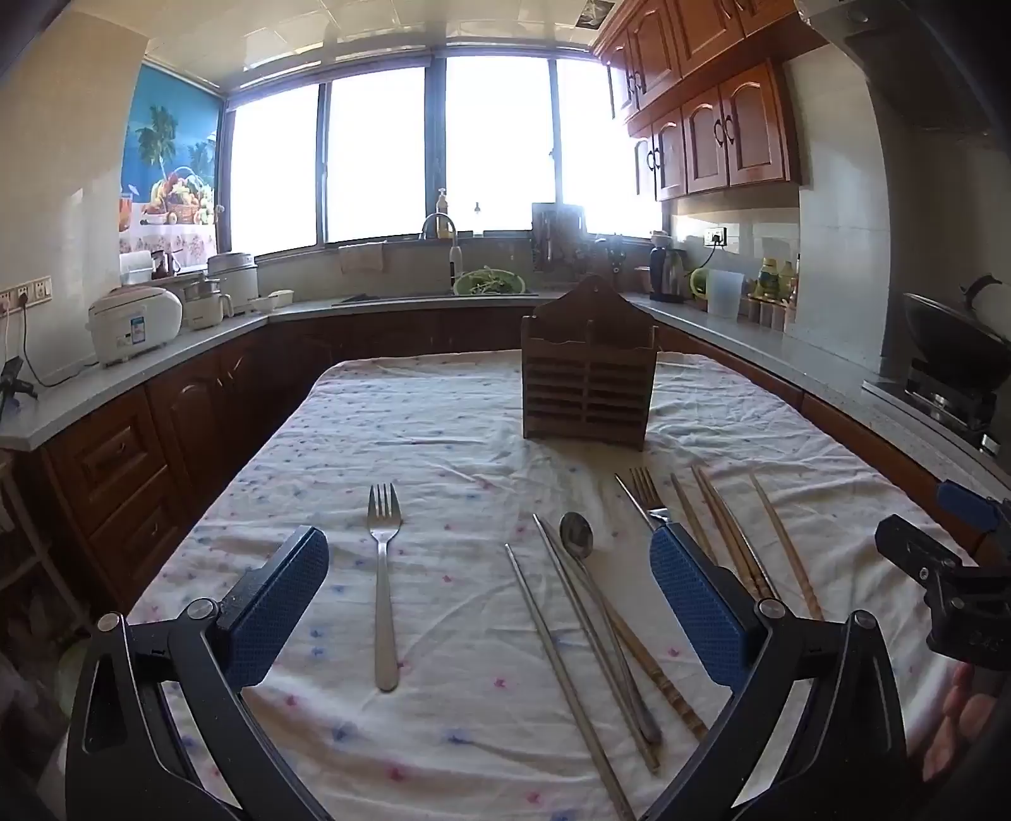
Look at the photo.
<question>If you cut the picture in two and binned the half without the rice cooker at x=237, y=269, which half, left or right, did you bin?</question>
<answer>right</answer>
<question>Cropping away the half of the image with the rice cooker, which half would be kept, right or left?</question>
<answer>right</answer>
